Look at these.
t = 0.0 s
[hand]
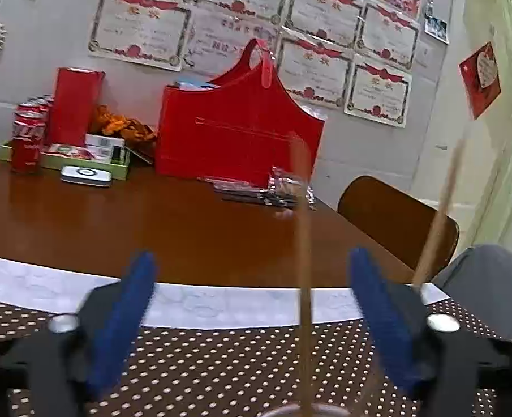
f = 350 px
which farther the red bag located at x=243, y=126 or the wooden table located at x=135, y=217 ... red bag
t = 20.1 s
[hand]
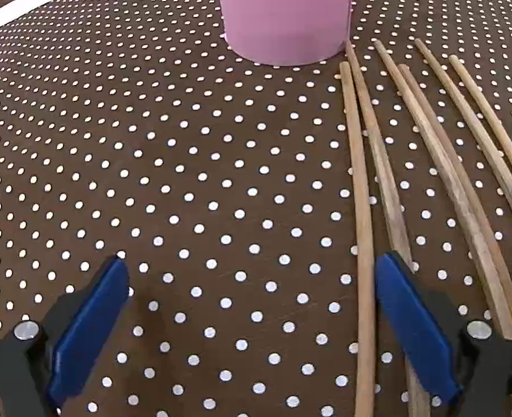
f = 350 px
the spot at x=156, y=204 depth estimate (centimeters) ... 14.4
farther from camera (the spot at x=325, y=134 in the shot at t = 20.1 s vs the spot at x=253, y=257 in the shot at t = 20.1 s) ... spot at x=325, y=134 in the shot at t = 20.1 s
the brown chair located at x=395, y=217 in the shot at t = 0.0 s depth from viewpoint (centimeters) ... 87.6
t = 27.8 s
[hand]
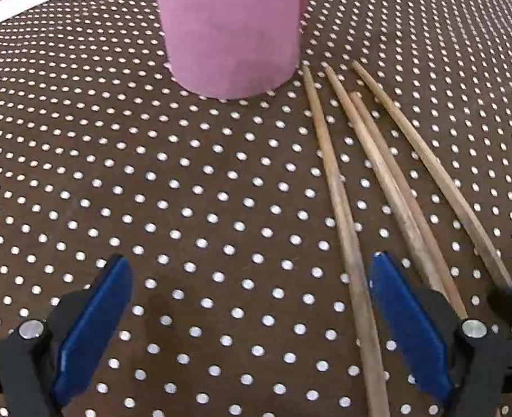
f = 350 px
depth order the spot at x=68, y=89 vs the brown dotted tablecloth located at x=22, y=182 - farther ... spot at x=68, y=89
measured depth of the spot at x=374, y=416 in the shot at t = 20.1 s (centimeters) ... 9.5
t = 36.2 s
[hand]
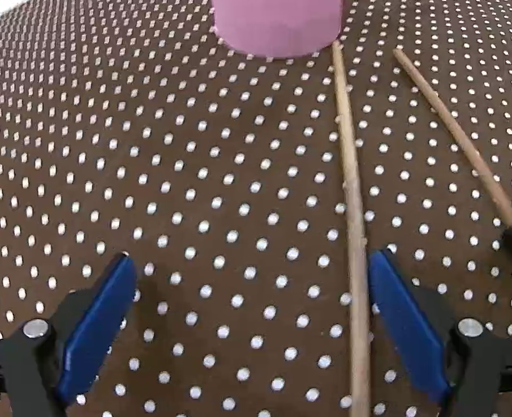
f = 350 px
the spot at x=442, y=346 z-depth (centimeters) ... 6.9
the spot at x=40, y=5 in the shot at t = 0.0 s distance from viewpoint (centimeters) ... 69.3
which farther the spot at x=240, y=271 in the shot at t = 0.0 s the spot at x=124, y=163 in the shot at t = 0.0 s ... spot at x=124, y=163 in the shot at t = 0.0 s
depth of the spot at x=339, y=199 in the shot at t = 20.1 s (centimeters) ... 13.8
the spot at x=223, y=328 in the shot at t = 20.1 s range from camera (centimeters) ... 11.6
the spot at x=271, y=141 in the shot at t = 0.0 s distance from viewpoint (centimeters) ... 84.0
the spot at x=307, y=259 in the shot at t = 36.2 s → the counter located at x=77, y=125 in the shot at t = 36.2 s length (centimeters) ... 13.5
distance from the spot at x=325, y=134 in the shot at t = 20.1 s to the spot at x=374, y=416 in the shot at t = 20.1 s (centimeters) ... 12.0
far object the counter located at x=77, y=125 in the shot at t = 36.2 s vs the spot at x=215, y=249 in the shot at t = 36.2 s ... counter located at x=77, y=125 in the shot at t = 36.2 s
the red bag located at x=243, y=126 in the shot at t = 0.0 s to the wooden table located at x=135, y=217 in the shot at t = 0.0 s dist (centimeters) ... 37.3
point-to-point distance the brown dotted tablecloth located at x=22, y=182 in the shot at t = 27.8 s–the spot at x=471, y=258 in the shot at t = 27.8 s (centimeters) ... 22.2
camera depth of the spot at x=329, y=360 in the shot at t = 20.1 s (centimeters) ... 10.7
